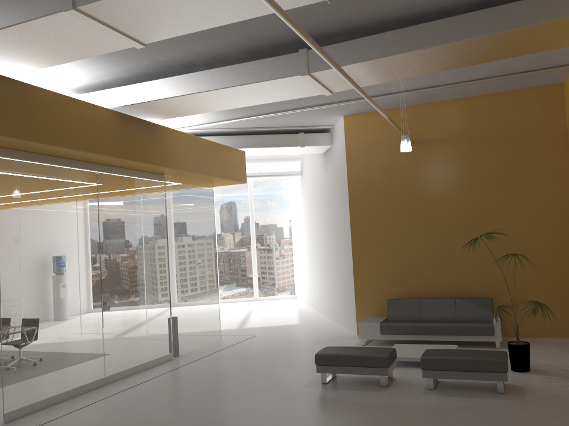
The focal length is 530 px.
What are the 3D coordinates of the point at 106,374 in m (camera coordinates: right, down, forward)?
(-2.63, 2.39, 7.77)

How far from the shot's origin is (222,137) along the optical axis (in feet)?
38.5

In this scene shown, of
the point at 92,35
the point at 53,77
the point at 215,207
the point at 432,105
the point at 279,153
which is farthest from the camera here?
the point at 215,207

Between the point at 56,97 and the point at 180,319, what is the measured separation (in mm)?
4628

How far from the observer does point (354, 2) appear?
5781mm

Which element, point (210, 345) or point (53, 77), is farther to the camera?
point (210, 345)

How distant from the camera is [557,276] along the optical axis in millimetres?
9329

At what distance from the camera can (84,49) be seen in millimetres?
5624

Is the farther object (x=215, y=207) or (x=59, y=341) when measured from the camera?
(x=215, y=207)

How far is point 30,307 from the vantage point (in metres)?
6.62

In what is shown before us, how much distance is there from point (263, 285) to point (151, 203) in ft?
32.6

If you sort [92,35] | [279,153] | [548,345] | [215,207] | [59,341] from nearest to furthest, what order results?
[92,35]
[59,341]
[548,345]
[279,153]
[215,207]

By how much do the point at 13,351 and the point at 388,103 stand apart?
24.6 feet

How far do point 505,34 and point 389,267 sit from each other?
5565 millimetres

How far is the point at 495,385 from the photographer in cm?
663

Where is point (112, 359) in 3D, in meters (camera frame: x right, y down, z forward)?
(-2.59, 2.20, 7.90)

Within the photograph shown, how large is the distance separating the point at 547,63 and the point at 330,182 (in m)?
5.31

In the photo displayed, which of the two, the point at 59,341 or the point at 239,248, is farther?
the point at 239,248

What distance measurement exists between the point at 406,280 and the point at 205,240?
405 cm

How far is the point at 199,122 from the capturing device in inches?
424

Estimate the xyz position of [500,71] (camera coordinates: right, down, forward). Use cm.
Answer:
(347, -228, 853)

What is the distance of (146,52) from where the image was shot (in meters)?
6.87

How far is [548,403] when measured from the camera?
19.1 feet
